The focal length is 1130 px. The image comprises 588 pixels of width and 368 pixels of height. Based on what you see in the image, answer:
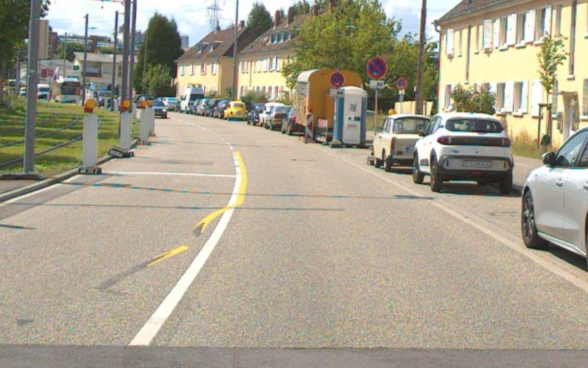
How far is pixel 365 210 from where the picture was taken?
1698 cm

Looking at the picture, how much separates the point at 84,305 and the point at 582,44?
3571cm

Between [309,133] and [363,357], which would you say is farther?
[309,133]

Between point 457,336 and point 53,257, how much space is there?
5.06 meters

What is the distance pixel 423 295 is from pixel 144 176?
14.5 meters

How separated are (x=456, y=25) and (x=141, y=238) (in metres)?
50.0

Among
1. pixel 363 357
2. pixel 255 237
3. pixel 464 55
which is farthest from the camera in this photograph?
pixel 464 55

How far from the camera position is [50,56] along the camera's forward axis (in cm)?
2231

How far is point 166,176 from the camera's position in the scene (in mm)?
23705

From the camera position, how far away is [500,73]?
173 feet

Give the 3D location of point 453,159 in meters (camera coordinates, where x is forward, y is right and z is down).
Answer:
(21.46, 3.04, -0.45)

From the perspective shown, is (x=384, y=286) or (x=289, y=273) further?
(x=289, y=273)

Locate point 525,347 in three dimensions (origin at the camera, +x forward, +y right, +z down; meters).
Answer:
(7.56, 1.54, 1.03)

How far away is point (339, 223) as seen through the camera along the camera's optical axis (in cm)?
1516

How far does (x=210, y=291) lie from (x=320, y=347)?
2368 millimetres

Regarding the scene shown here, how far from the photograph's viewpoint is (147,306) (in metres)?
8.83

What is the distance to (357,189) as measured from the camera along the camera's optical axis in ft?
69.6

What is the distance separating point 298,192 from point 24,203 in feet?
16.4

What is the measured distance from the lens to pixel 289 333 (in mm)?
7933

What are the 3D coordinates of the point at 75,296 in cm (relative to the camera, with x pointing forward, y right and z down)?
(928, -176, 85)

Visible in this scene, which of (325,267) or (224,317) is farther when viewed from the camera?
(325,267)

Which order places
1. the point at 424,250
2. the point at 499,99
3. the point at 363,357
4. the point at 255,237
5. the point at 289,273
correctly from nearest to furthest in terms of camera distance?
the point at 363,357 < the point at 289,273 < the point at 424,250 < the point at 255,237 < the point at 499,99

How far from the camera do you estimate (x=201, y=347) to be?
24.3ft
